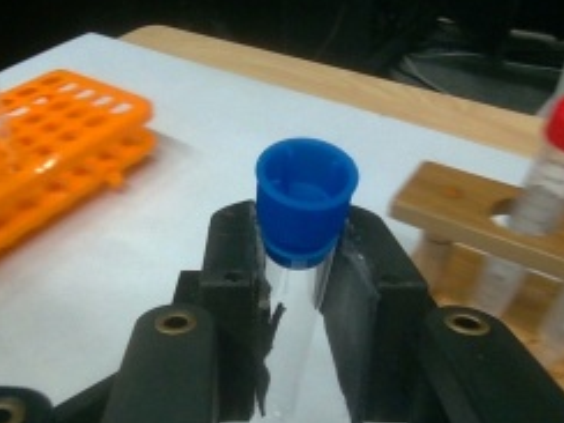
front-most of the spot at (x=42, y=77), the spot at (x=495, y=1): spot at (x=42, y=77)
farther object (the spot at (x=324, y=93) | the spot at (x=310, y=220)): spot at (x=324, y=93)
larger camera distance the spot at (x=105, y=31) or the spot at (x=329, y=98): spot at (x=105, y=31)
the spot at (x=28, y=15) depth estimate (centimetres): 113.9
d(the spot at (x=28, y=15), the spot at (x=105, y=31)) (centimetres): 24.6
